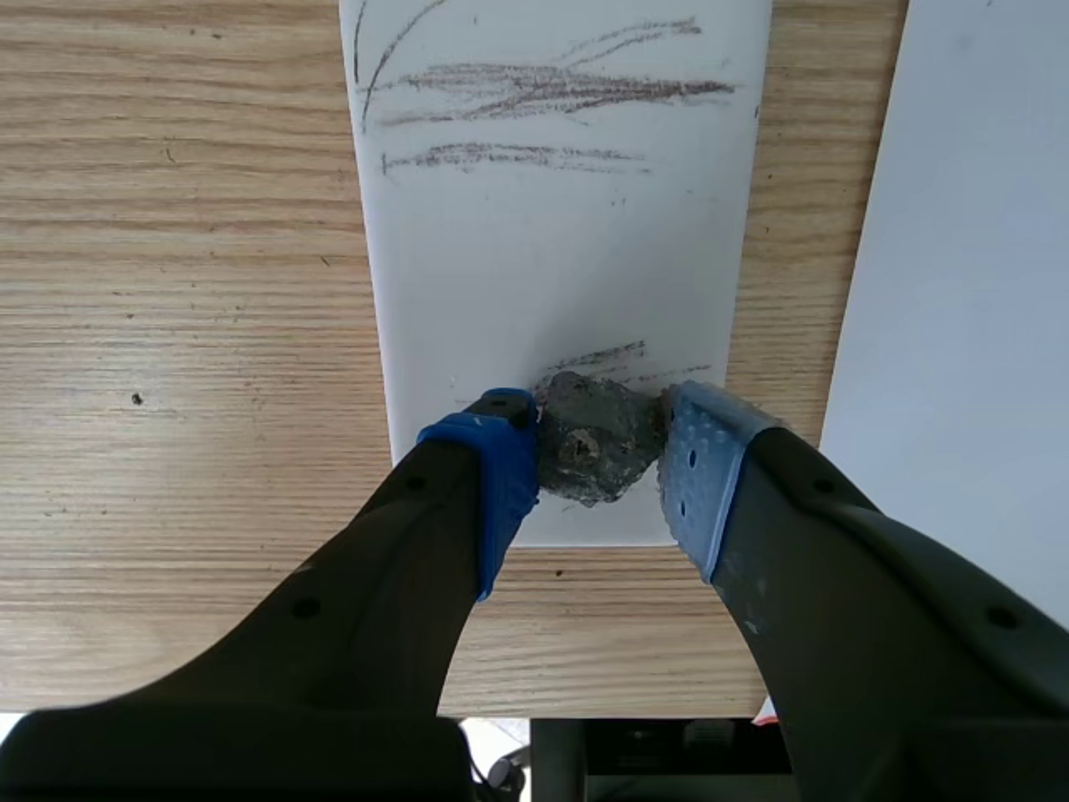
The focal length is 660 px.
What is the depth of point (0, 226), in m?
0.12
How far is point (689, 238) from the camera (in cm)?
10.5
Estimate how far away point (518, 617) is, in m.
0.16
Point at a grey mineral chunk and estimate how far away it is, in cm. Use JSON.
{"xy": [598, 430], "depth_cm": 12.6}
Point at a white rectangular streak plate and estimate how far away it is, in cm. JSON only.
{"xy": [555, 149], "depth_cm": 9.8}
